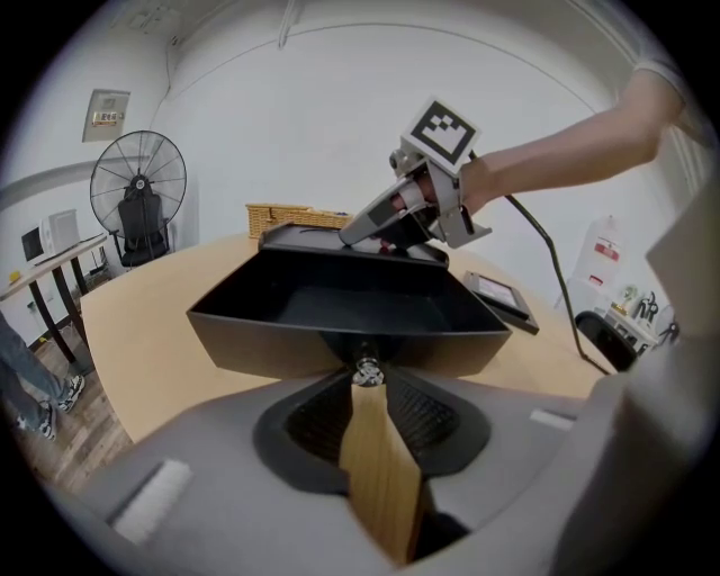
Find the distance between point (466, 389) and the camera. Approx. 62 mm.
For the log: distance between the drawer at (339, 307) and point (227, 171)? Approx. 1430 mm.
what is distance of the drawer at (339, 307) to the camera Approx. 195 mm.
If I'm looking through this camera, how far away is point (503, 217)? Approx. 739 mm.
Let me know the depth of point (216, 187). Approx. 939 mm.
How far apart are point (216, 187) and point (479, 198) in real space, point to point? Approx. 1606 mm.
